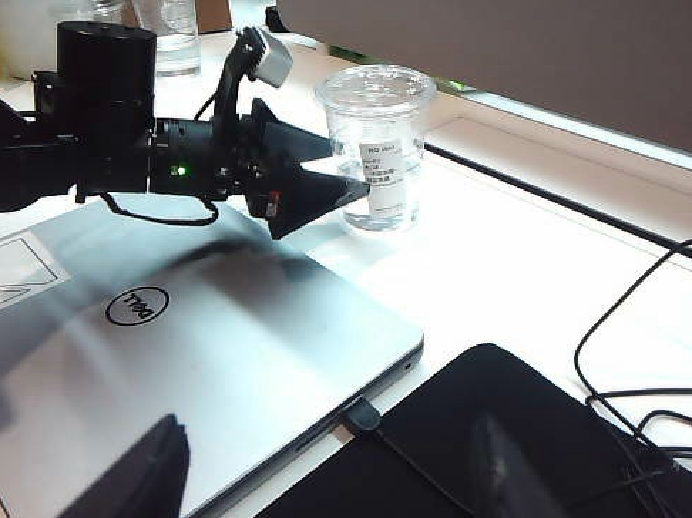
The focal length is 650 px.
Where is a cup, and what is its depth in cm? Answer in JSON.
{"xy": [376, 104], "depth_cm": 47.9}
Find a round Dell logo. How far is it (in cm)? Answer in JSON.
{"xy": [138, 305], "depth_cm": 43.4}
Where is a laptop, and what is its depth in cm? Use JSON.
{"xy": [215, 326], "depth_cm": 41.3}
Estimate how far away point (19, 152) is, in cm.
38.5
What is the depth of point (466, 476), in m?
0.33
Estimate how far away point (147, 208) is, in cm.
54.4
